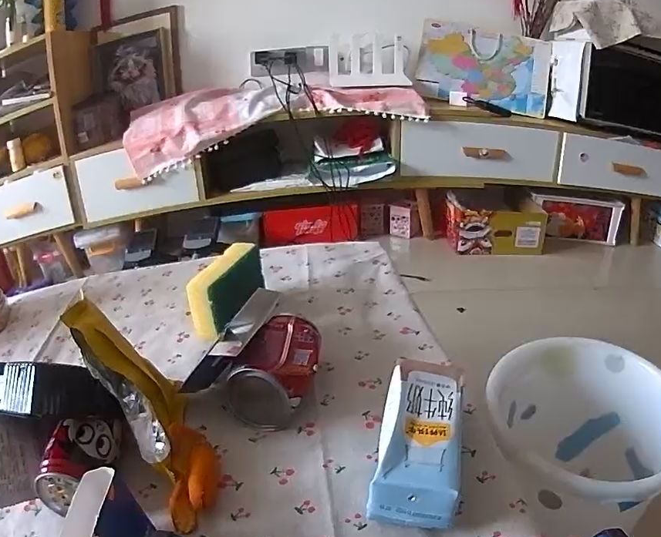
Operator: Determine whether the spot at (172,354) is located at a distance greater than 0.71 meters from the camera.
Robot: no
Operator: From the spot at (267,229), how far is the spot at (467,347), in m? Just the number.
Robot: 0.730
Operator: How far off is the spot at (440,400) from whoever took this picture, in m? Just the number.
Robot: 0.289
